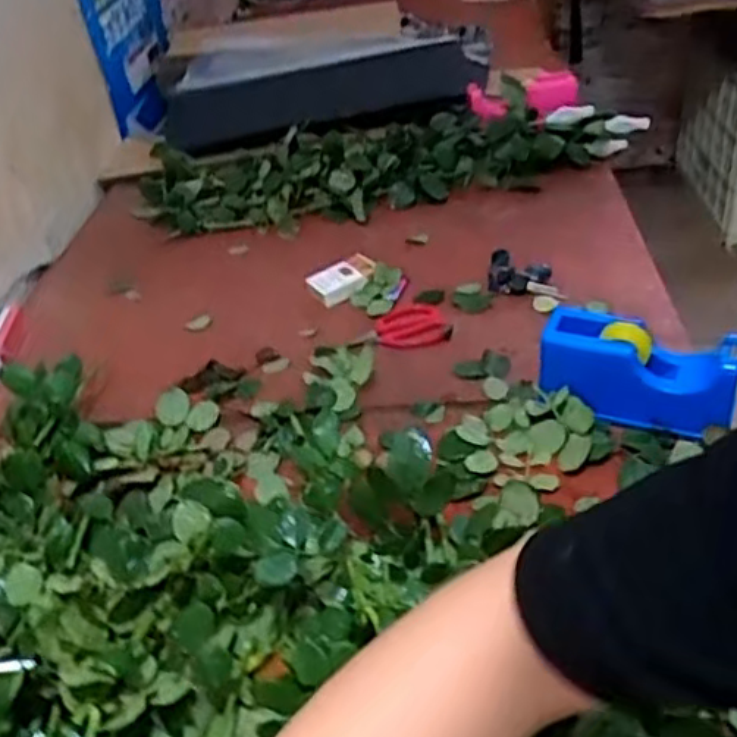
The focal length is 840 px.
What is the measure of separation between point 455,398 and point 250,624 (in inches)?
15.20

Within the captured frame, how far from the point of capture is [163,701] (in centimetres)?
63.8

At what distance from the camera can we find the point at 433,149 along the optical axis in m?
1.593

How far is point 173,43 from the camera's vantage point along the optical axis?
2.517m

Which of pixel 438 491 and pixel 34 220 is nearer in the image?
pixel 438 491

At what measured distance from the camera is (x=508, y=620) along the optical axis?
32.6cm

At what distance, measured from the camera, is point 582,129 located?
158.7cm

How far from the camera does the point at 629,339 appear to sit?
0.857m

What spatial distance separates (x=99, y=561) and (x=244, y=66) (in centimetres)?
192.7

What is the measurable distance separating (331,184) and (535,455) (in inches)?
33.94

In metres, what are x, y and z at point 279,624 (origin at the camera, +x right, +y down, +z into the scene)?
(-0.075, 0.218, 0.702)

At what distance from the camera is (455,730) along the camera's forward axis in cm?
32.0

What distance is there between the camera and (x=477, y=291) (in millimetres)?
1192

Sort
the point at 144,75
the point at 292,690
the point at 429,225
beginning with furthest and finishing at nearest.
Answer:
1. the point at 144,75
2. the point at 429,225
3. the point at 292,690

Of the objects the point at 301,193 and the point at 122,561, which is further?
the point at 301,193

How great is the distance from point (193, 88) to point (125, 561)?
68.52 inches

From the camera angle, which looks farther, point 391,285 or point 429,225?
point 429,225

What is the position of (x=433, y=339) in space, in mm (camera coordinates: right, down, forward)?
(84, -36, 1071)

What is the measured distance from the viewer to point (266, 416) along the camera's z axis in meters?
0.970

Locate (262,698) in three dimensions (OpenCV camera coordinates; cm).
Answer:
(-8.0, 24.9, 61.9)

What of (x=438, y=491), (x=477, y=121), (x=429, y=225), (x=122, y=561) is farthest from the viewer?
(x=477, y=121)

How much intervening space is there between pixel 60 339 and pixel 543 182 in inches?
34.79

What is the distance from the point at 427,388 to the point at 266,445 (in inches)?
8.05
